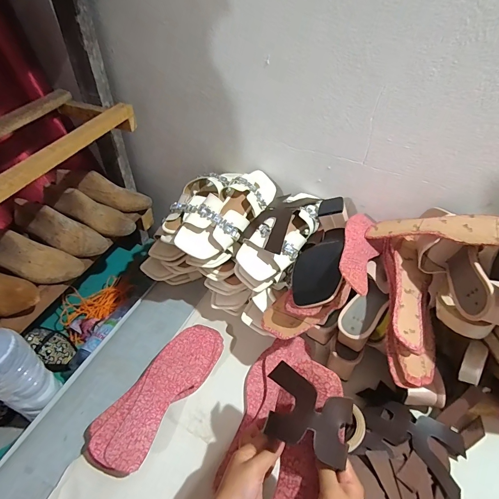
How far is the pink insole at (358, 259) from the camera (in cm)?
54.8
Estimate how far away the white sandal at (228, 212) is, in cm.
62.1
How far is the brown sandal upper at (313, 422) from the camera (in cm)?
37.8
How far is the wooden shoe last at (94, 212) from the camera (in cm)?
75.0
